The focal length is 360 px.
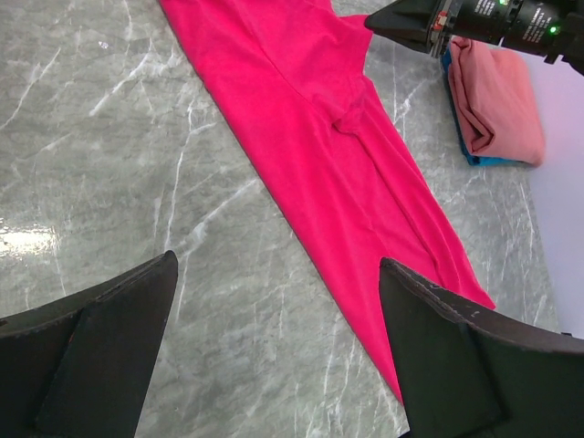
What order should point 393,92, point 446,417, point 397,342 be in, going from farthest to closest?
point 393,92 > point 397,342 > point 446,417

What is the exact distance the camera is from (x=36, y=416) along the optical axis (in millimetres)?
72

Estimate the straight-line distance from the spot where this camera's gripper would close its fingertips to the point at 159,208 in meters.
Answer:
0.194

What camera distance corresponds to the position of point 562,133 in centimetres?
71.1

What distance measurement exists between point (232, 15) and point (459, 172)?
427 mm

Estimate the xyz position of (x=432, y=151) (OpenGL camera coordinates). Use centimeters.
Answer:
(22.1, 10.8, -55.3)

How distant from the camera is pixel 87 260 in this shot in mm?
272

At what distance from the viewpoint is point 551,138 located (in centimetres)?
72.6

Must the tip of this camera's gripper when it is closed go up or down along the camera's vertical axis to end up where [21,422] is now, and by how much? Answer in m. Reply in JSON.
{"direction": "down", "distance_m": 0.021}

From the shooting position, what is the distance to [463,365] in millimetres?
77

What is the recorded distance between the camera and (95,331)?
0.291ft

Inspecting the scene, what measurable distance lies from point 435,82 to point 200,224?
18.93 inches

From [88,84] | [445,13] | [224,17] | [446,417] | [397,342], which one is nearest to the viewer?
[446,417]

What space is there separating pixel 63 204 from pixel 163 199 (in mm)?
75

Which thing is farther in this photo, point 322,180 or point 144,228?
point 322,180

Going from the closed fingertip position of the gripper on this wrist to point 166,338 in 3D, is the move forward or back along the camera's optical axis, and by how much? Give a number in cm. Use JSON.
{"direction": "forward", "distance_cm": 14.5}

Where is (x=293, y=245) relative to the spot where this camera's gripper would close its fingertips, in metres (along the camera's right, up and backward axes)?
(0.009, -0.007, -0.230)

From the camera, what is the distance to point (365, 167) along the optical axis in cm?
45.2

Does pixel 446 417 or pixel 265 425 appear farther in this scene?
pixel 265 425

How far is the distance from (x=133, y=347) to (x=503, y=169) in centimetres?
73.9

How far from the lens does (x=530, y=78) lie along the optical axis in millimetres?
750

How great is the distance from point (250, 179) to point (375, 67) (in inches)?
11.04

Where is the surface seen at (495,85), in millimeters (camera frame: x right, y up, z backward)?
(352, 235, -609)

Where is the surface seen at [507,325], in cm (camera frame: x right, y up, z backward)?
(4.9, -2.4, -8.1)

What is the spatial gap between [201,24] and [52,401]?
0.354 meters

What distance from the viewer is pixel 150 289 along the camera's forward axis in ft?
0.399

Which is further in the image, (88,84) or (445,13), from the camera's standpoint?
(445,13)
